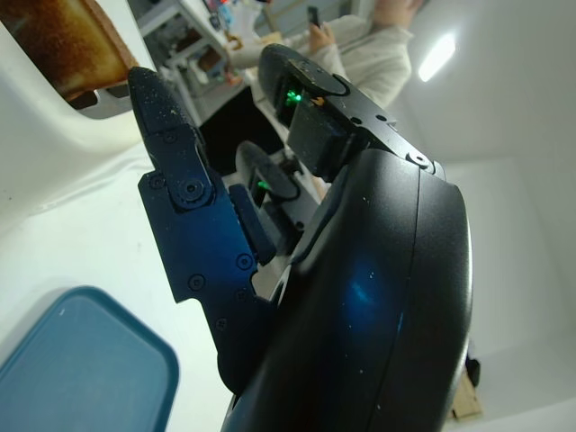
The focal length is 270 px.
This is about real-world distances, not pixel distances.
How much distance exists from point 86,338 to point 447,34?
12.899 feet

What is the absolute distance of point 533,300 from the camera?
2670 mm

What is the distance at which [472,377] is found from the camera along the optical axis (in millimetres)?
2409

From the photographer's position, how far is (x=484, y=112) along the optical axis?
2.899m

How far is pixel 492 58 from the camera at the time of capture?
8.660 feet

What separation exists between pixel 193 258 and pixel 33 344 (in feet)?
0.768

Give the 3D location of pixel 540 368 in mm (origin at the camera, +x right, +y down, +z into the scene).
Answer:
(2536, 1521, 2510)

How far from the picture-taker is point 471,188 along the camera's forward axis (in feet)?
9.985

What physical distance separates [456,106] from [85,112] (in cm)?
388.2

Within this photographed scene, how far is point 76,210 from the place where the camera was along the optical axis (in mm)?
292

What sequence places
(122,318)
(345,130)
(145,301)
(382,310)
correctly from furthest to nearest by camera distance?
1. (145,301)
2. (122,318)
3. (345,130)
4. (382,310)

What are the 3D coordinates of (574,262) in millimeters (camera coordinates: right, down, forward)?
(2934, 505, 2577)

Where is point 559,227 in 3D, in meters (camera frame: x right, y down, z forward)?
(2.797, 0.158, 2.619)

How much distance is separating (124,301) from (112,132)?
224 millimetres

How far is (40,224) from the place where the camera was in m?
0.249

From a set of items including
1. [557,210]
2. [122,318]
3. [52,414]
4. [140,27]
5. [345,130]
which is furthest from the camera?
[557,210]

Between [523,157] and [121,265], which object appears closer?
[121,265]

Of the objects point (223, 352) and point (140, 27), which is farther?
point (140, 27)

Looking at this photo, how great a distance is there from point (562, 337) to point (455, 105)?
264.5 cm

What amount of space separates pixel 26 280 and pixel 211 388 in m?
0.271

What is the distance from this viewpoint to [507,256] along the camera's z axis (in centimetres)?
281.1

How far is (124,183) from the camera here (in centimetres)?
37.7
